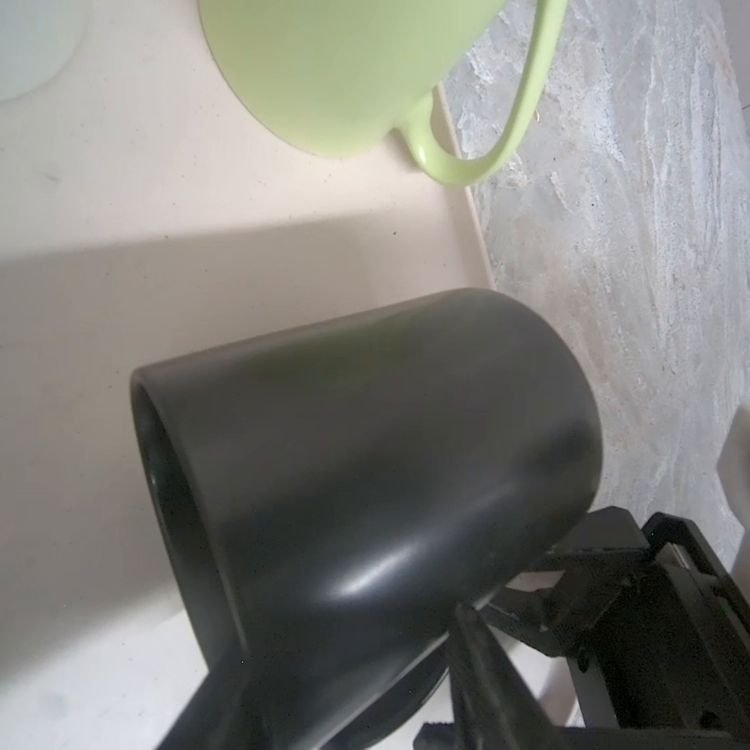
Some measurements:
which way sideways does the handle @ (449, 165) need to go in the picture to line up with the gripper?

Left.

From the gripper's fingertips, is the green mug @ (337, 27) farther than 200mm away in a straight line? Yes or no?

No.

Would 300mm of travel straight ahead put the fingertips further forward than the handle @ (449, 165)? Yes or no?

Yes.

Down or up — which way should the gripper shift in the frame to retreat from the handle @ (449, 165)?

Down.

